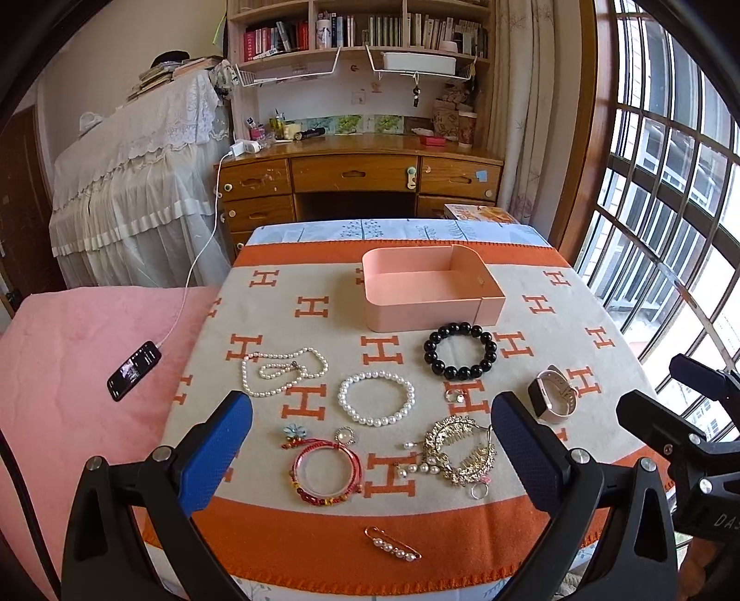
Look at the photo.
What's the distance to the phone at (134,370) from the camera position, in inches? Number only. 18
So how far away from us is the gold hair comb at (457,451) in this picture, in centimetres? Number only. 24
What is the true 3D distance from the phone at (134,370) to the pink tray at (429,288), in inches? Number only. 24
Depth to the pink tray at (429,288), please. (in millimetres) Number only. 418
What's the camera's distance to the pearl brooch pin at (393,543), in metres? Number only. 0.18
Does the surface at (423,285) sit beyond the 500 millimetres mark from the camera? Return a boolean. false
